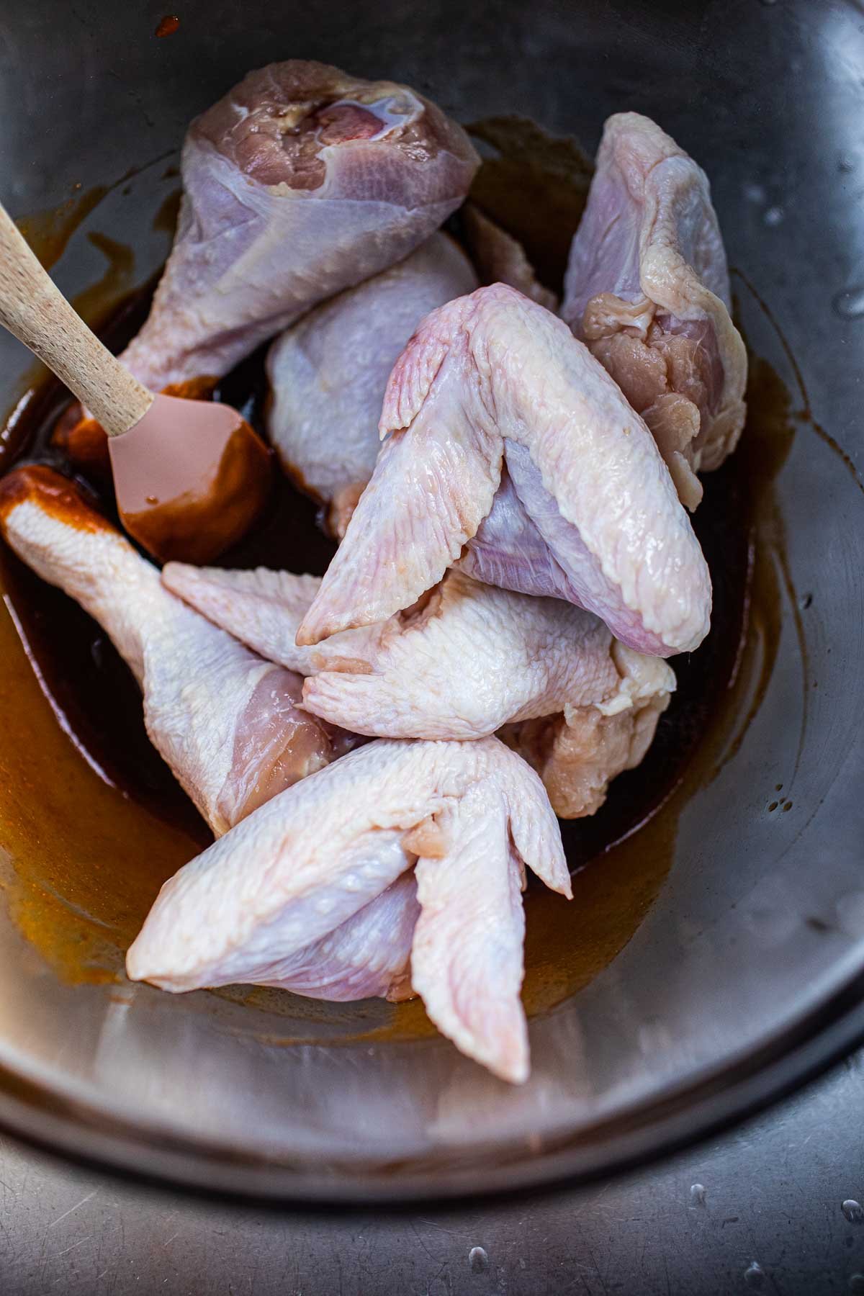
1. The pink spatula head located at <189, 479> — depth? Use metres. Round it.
0.33 m
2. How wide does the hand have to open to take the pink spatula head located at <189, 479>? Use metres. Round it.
0.04 m
